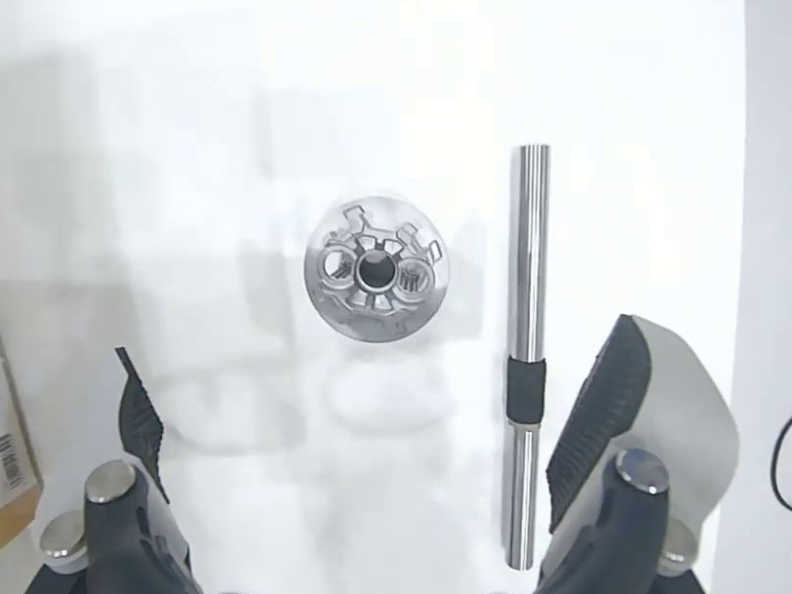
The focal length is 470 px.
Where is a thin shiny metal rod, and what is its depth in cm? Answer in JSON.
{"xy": [532, 163], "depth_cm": 22.2}
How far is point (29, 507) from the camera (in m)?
0.273
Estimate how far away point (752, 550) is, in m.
0.852
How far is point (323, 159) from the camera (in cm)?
23.5
